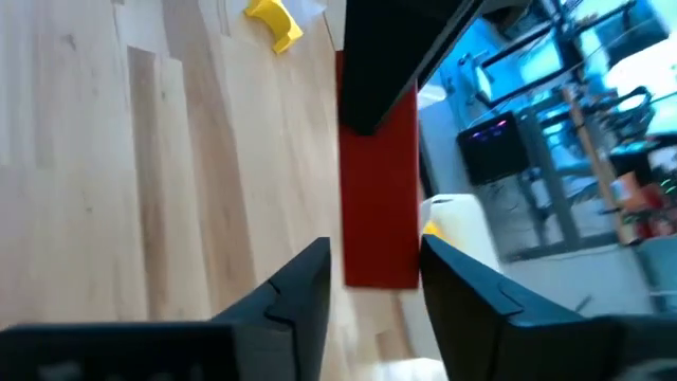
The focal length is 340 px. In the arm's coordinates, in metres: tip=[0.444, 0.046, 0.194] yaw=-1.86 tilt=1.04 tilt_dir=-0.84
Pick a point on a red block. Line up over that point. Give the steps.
Red block: pixel (379, 157)
Going straight down, the gripper lands at: (378, 249)
Error right in the picture ~ -0.013 m
Error up in the picture ~ 0.022 m
Picture right, in the arm's axes = (cos(yaw), sin(yaw)) = (cos(-1.86), sin(-1.86)) = (-0.285, -0.958)
Picture up, in the arm's axes = (-sin(yaw), cos(yaw)) = (0.958, -0.285)
Move = error right * picture right + error up * picture up = -0.013 * (-0.285, -0.958) + 0.022 * (0.958, -0.285) = (0.025, 0.006) m
Target = tip + move = (0.444, 0.046) + (0.025, 0.006) = (0.469, 0.052) m
Distance to move = sqrt(0.025**2 + 0.006**2) = 0.026 m
Already lined up (within 0.02 m)? 0.026 >= 0.02, so no
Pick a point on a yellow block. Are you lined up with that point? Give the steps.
Yellow block: pixel (278, 22)
Going straight down, the gripper lands at: (378, 249)
Error right in the picture ~ 0.046 m (as if seen from straight overhead; perspective puts the point's pixel left of the landing spot)
Error up in the picture ~ 0.331 m
Picture right, in the arm's axes = (cos(yaw), sin(yaw)) = (cos(-1.86), sin(-1.86)) = (-0.285, -0.958)
Picture up, in the arm's axes = (-sin(yaw), cos(yaw)) = (0.958, -0.285)
Move = error right * picture right + error up * picture up = 0.046 * (-0.285, -0.958) + 0.331 * (0.958, -0.285) = (0.304, -0.138) m
Target = tip + move = (0.444, 0.046) + (0.304, -0.138) = (0.748, -0.092) m
Distance to move = sqrt(0.304**2 + (-0.138)**2) = 0.334 m
Lined up (within 0.02 m)? 0.334 >= 0.02, so no
